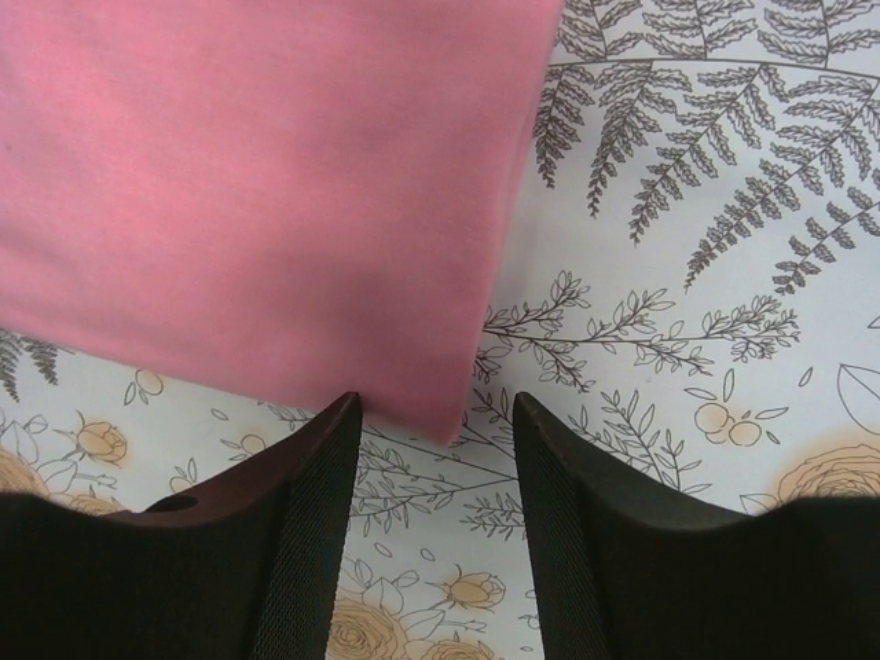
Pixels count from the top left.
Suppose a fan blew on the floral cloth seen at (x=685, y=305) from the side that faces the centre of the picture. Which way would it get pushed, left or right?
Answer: Right.
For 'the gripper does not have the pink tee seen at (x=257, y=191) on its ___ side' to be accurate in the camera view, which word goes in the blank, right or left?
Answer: Right.
